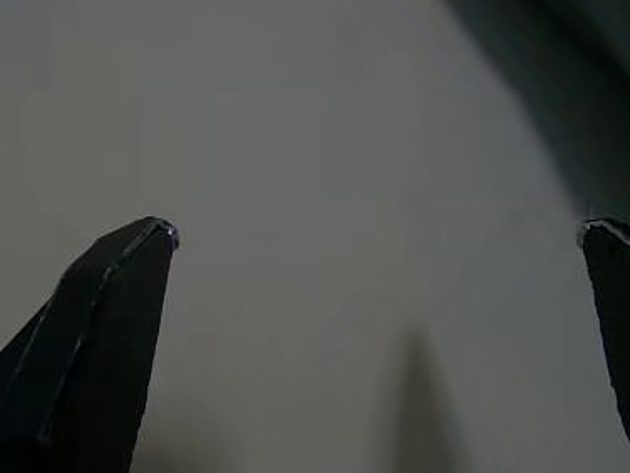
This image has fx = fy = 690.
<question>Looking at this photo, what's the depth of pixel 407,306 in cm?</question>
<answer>17.3</answer>
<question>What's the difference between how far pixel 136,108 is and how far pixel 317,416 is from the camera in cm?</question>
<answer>4.6</answer>
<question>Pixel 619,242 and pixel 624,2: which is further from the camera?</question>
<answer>pixel 624,2</answer>
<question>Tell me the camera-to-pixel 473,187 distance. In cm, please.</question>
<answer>19.6</answer>
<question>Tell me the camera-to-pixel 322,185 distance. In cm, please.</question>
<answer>19.2</answer>
